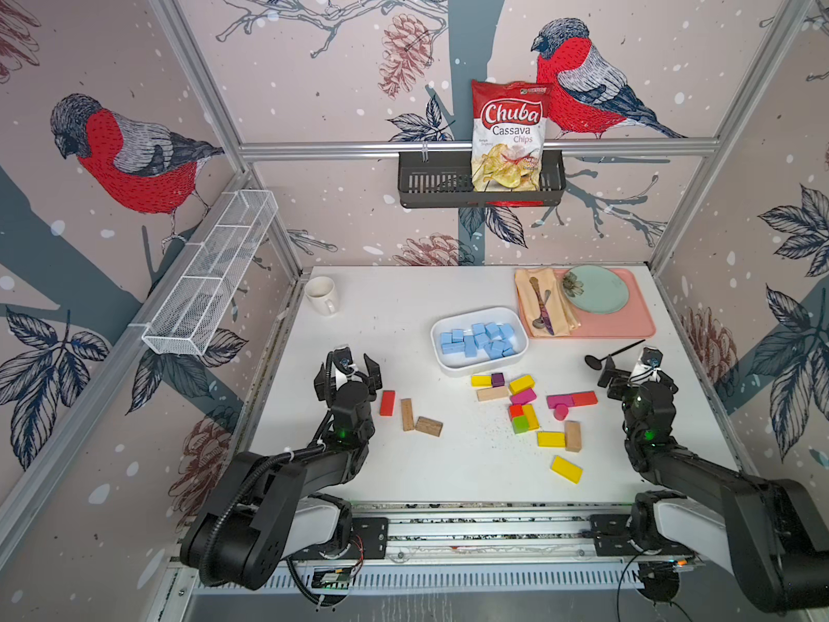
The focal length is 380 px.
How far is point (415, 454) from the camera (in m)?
0.86
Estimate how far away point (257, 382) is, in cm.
102.6
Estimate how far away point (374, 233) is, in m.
1.18
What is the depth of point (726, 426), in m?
0.94
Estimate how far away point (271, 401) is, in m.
0.95
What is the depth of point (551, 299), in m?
1.13
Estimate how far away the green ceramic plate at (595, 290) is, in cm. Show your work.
Endpoints: (562, 290), (628, 290)
True size: about 20.2 cm
Size in pixels = 628 - 562 = 66 px
Distance from the camera = focal length * true size / size in pixels = 380 * 20.2 / 66 = 116.3 cm
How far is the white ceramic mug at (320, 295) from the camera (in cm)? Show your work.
Endpoints: (320, 276), (320, 314)
True size: about 11.0 cm
Size in pixels = 314 - 276 = 38 px
Distance from the camera = focal length * true size / size in pixels = 380 * 11.0 / 38 = 110.0 cm
